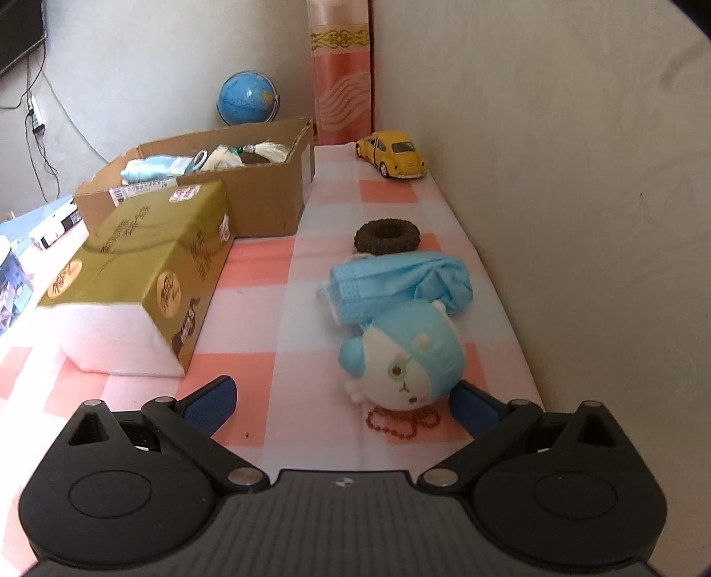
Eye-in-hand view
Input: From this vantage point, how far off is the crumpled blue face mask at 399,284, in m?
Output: Depth: 0.168 m.
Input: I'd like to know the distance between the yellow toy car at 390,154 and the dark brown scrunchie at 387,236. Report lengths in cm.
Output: Roughly 14.8 cm.
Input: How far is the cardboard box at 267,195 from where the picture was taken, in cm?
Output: It's roughly 23.2 cm from the lens.
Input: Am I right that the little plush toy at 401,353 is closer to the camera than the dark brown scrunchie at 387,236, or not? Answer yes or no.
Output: yes
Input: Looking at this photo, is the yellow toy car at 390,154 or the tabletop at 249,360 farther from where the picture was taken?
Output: I'd go with the yellow toy car.
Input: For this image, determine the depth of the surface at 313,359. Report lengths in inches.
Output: The depth is 6.8 in.
